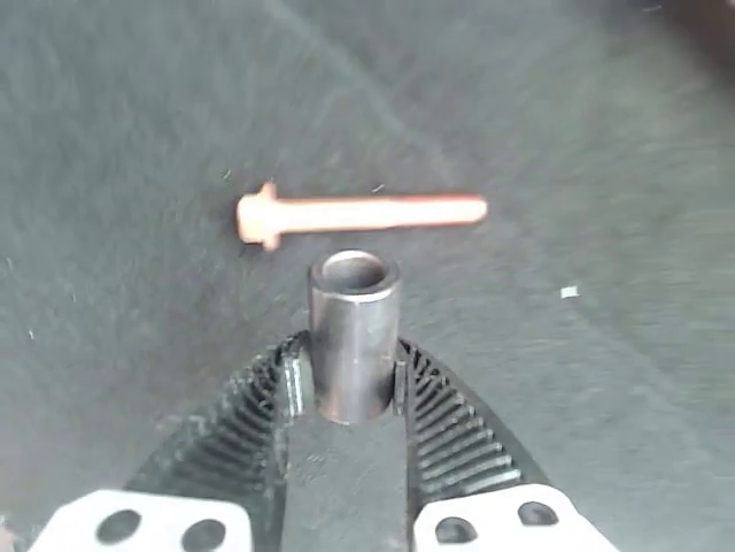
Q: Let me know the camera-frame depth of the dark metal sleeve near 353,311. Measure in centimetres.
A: 10.1 cm
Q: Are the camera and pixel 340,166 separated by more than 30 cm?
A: no
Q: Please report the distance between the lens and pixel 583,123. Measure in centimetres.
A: 16.8 cm
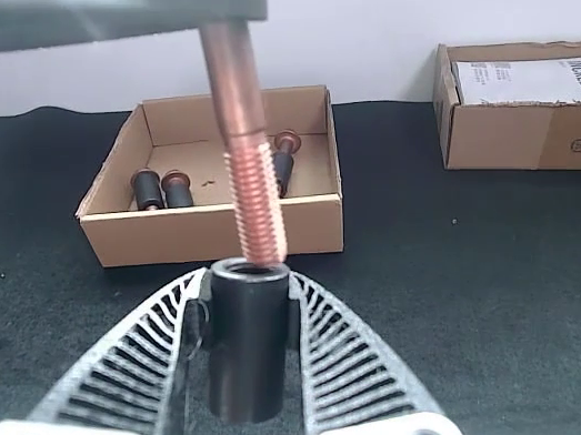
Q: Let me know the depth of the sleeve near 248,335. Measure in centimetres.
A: 11.0 cm
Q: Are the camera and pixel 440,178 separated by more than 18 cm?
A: yes
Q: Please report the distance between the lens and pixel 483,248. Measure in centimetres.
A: 29.5 cm
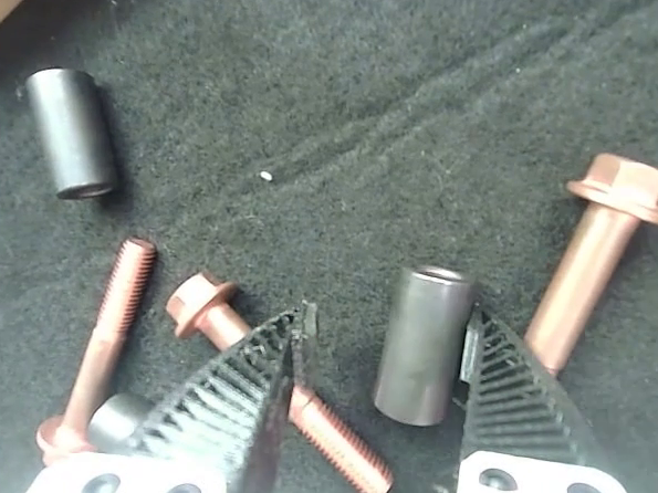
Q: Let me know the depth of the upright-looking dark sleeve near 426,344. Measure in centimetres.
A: 11.8 cm
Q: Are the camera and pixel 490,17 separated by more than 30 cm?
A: no
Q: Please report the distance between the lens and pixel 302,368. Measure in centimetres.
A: 11.9 cm
